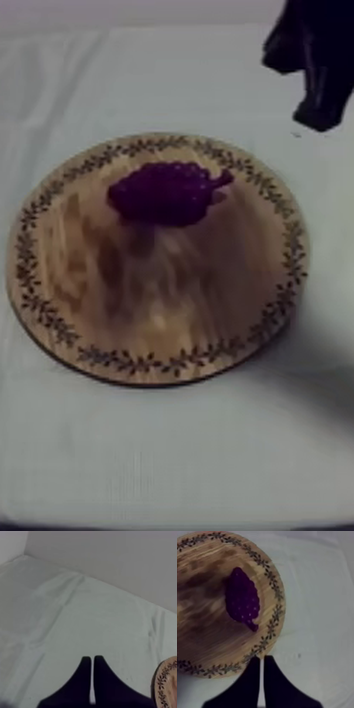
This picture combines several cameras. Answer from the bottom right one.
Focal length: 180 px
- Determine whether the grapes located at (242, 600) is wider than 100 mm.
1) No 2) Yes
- 1
